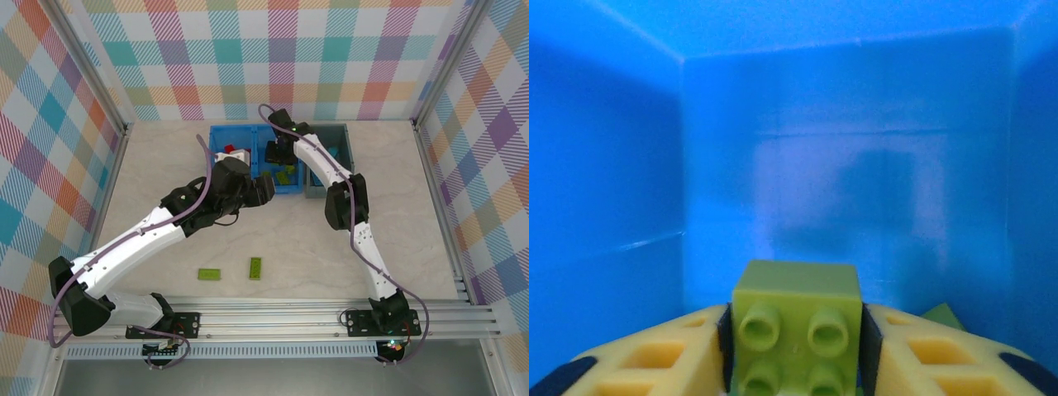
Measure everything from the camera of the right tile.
Prompt: Which way and how far, horizontally and vertically, to line the fingers up with the lime lego at (795,317)? Answer in a sentence.
Response: I'd say 0.0 inches to the right and 0.4 inches up.

Prompt: Could you estimate how far the lime lego at (795,317) is from the camera? Answer in a sentence.
Response: That's 3.2 inches.

